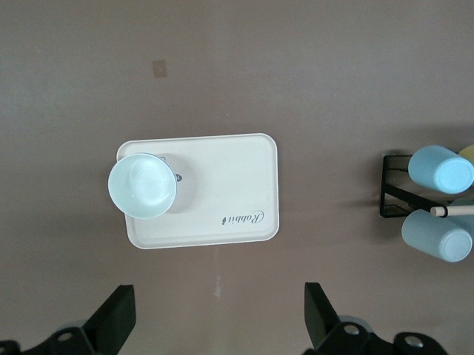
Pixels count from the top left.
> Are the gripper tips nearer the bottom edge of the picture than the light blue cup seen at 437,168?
yes
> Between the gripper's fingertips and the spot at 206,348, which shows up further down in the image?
the spot at 206,348
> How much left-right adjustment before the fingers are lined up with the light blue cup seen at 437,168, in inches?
12.2 inches to the right
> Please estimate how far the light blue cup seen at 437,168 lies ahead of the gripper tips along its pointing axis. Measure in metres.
about 0.274 metres
